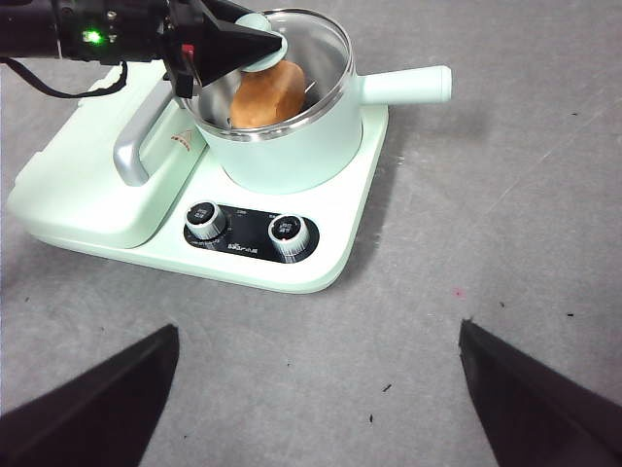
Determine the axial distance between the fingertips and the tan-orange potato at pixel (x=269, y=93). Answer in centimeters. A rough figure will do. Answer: 31 cm.
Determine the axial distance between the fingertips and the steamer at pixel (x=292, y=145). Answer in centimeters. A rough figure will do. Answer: 27 cm.
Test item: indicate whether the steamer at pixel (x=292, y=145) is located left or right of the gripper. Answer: Left.
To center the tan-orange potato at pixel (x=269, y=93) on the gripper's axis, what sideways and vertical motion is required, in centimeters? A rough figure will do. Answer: Left: 4 cm, up: 5 cm.
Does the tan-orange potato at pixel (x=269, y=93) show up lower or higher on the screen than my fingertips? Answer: Higher.
